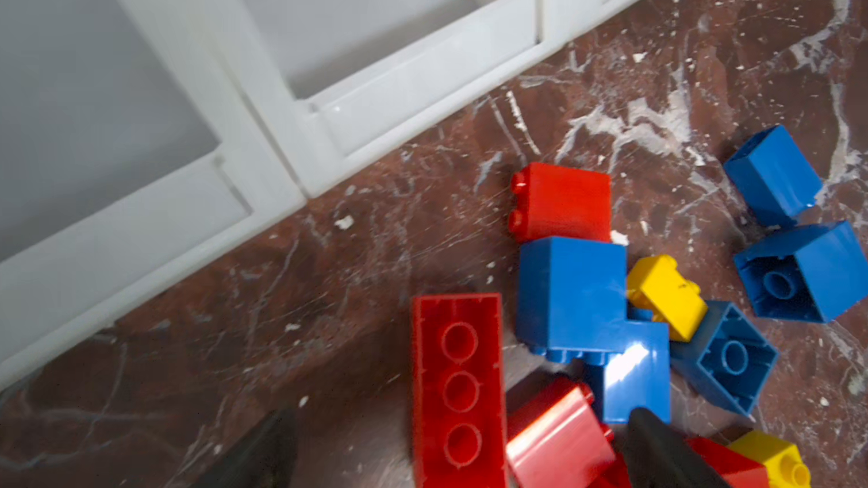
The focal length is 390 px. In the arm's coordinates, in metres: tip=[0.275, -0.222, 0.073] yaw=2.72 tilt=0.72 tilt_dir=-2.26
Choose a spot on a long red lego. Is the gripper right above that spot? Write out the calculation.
Long red lego: pixel (460, 399)
Going straight down, the gripper lands at: (427, 393)
Gap right in the picture: about 0.012 m
Gap up in the picture: about -0.002 m
Picture right, in the arm's axes = (cos(yaw), sin(yaw)) = (cos(2.72), sin(2.72)) = (-0.912, 0.409)
Picture up, in the arm's axes = (-sin(yaw), cos(yaw)) = (-0.409, -0.912)
Move = gap right * picture right + gap up * picture up = 0.012 * (-0.912, 0.409) + (-0.002) * (-0.409, -0.912) = (-0.010, 0.007) m
Target = tip + move = (0.275, -0.222) + (-0.010, 0.007) = (0.265, -0.215) m
Length of the move = sqrt((-0.010)^2 + 0.007^2) = 0.012 m
Lined up (within 0.02 m)? 0.012 < 0.02, so yes
